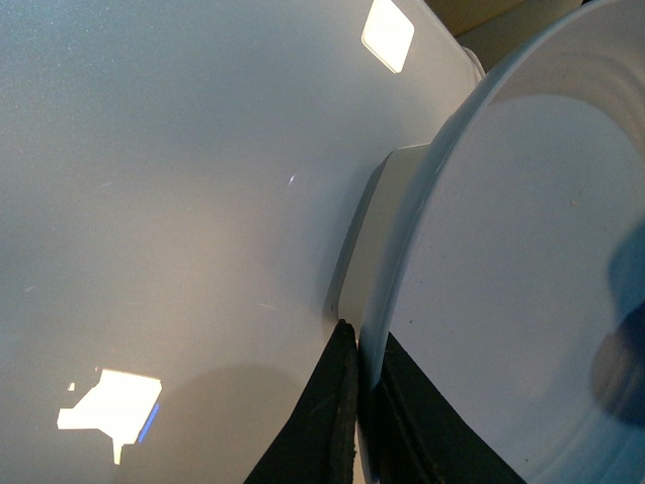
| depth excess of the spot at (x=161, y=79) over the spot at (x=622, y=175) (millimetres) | 192 |
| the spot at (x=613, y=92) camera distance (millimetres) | 142 |
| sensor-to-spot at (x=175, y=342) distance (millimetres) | 360 |
